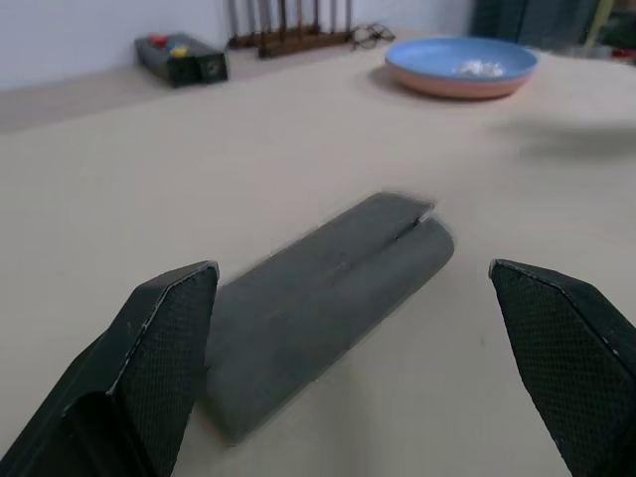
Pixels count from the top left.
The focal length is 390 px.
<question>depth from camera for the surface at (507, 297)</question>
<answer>approximately 9.4 centimeters</answer>
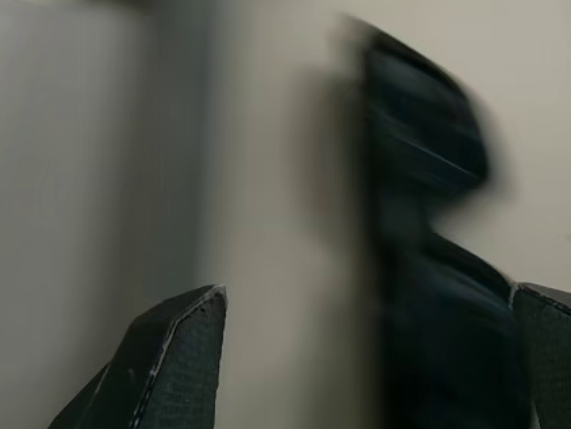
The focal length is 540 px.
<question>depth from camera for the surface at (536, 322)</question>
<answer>approximately 9.0 centimeters</answer>
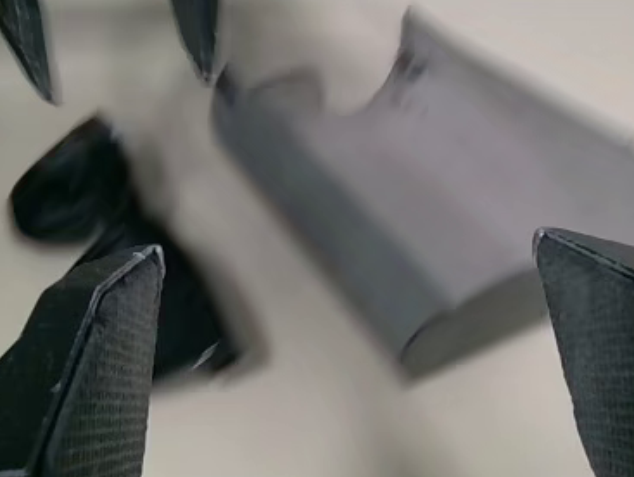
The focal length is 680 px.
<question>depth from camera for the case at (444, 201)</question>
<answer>approximately 27.4 centimeters</answer>
